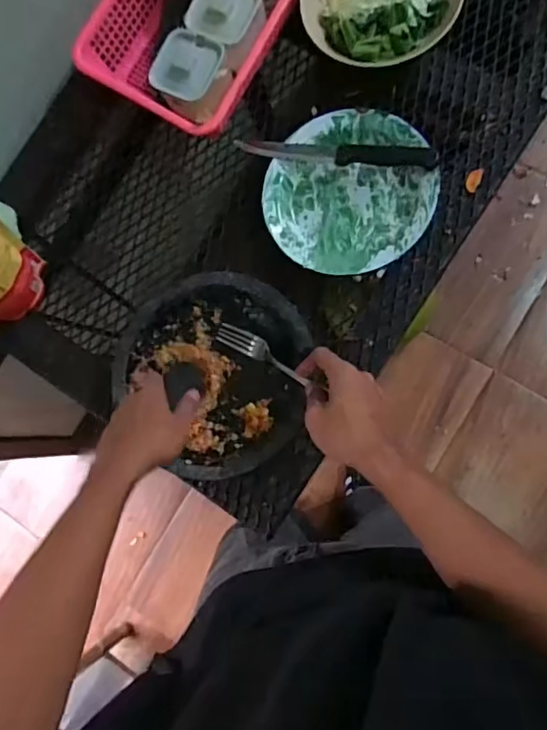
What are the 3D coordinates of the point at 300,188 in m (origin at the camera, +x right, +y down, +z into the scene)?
(0.035, -0.231, 0.738)

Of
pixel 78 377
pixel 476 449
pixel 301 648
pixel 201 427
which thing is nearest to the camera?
pixel 301 648

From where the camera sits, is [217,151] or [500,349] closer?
[217,151]

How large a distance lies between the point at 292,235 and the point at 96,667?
1.142 meters

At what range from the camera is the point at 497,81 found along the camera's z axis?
70.1 cm

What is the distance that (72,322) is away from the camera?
0.772m

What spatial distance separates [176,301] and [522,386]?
1.015 meters

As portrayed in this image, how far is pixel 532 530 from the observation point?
1357 mm

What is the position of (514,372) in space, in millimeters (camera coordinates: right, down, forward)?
(602, 17, 1411)

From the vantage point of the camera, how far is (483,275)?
1.401 meters

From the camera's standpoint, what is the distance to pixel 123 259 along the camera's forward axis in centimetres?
77.4

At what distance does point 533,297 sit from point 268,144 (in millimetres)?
930

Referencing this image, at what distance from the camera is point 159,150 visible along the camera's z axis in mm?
793

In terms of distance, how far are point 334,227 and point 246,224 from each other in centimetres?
12.3

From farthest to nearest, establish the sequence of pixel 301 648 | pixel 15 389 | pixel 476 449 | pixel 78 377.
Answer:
pixel 476 449
pixel 15 389
pixel 78 377
pixel 301 648

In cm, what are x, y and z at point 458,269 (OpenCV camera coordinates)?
(45.9, -23.8, 140.3)

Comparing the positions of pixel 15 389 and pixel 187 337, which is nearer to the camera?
pixel 187 337

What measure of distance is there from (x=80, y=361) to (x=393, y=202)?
1.521 ft

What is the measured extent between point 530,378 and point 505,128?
0.863 metres

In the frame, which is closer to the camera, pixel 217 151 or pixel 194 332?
pixel 194 332

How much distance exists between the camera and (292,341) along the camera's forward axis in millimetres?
660

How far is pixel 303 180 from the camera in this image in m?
0.738

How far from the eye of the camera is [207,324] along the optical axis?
27.59 inches
